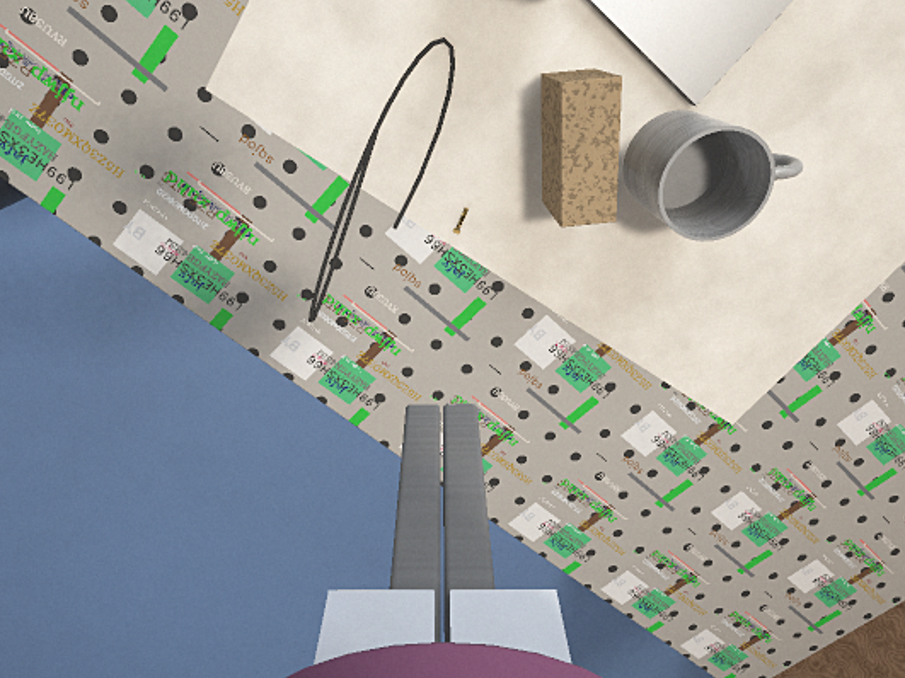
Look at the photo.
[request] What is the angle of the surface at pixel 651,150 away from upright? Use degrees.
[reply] 0 degrees
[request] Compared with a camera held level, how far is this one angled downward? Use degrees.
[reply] 61 degrees
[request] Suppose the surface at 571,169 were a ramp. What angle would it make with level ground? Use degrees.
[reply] 1 degree
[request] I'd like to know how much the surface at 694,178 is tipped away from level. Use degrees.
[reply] 0 degrees
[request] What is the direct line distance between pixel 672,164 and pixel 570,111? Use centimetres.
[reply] 13.4 cm
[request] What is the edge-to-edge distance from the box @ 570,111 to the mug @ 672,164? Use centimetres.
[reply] 2.6 cm
